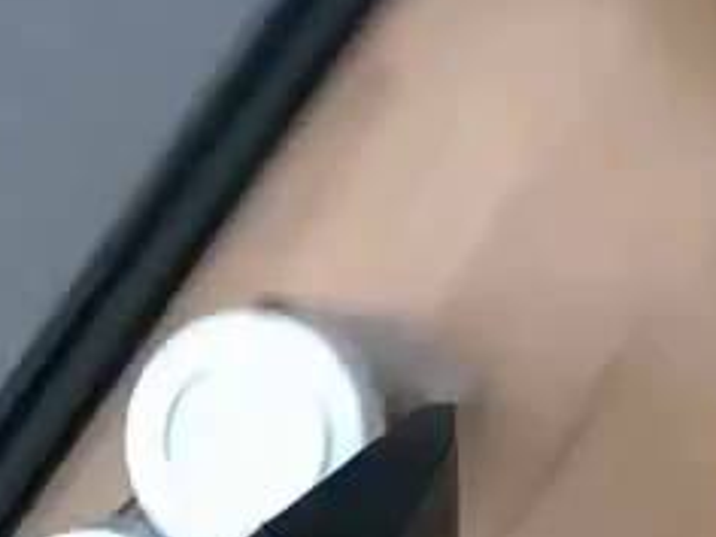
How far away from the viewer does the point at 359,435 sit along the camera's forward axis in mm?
175

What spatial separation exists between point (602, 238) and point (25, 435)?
166 mm

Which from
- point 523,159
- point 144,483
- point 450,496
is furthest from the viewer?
point 523,159

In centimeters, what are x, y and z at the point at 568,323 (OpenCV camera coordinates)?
(5.8, 1.5, 26.5)

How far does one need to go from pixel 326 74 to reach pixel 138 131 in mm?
967

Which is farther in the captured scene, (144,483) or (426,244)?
(426,244)

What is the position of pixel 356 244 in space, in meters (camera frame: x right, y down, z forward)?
(0.001, -0.007, 0.284)

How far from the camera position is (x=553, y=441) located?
0.263m

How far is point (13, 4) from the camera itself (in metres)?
1.285

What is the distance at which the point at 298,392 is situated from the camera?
17.6cm

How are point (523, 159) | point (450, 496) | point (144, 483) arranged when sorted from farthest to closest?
point (523, 159)
point (144, 483)
point (450, 496)

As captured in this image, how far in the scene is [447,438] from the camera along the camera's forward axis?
3.76 inches

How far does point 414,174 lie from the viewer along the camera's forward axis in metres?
0.281

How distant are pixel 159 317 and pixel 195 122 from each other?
0.057 m

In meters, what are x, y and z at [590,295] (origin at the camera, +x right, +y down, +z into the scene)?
(0.064, 0.008, 0.264)

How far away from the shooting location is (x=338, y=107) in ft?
0.949

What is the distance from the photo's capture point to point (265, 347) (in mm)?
178

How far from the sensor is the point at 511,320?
26.9cm

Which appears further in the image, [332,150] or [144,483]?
[332,150]

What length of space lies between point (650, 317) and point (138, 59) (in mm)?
1060

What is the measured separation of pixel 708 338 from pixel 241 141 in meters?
0.139

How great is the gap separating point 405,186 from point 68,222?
101.1 centimetres

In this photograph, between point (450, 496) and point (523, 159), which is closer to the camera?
point (450, 496)
